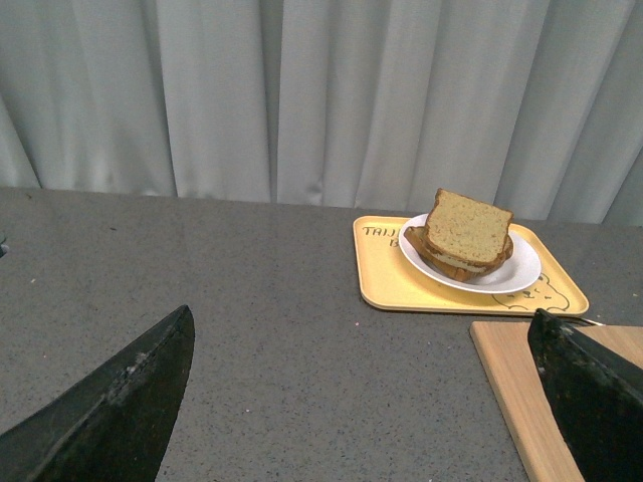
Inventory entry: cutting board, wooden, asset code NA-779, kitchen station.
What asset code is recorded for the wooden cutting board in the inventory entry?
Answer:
The recorded asset code is NA-779.
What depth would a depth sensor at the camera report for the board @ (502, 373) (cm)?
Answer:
About 42.3 cm
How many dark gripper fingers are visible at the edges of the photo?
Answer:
Two gripper fingers
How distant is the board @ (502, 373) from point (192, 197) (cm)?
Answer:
About 58.7 cm
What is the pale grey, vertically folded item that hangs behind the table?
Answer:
It is a curtain.
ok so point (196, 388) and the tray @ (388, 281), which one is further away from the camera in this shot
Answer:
The tray @ (388, 281)
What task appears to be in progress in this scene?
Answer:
Preparing or serving a sandwich
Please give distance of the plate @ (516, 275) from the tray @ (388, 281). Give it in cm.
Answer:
About 18.1 cm
